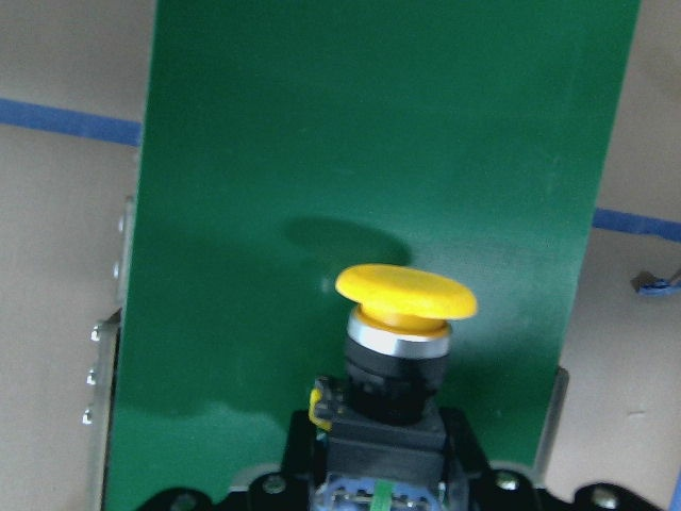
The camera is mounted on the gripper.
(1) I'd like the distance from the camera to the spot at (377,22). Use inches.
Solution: 5.8 inches
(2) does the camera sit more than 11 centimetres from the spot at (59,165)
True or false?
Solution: True
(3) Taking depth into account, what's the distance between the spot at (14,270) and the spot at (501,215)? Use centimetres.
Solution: 20.0 centimetres
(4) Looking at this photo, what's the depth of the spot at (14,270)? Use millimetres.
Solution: 209 millimetres
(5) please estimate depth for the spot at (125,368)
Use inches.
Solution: 6.0 inches
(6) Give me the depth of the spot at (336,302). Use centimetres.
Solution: 16.0 centimetres
